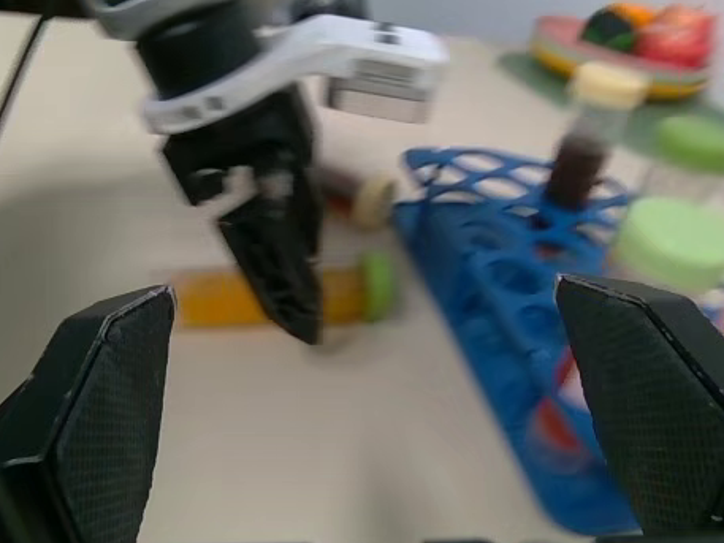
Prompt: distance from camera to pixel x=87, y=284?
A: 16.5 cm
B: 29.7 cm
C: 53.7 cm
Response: B: 29.7 cm

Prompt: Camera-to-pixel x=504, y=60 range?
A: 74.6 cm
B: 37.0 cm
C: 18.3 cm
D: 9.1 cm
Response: A: 74.6 cm

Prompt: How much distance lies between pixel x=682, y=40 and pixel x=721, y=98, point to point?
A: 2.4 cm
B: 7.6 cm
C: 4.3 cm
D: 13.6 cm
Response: B: 7.6 cm

